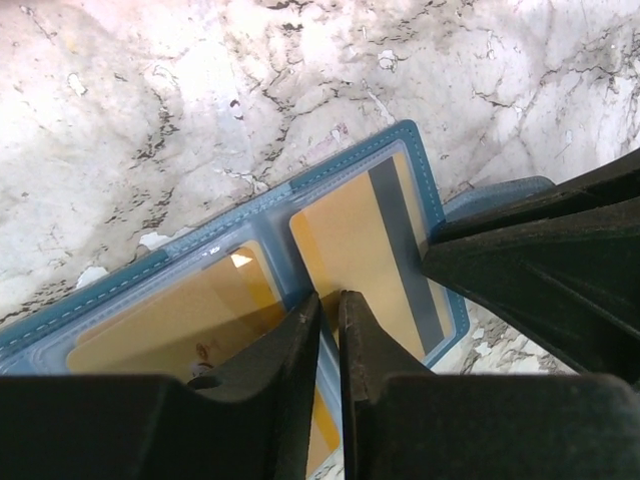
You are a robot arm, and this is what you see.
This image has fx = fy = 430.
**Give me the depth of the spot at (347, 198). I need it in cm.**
Approximately 15.3 centimeters.

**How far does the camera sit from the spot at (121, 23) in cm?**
That's 11.3 centimeters.

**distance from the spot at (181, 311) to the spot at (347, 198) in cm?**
About 6.5 centimeters.

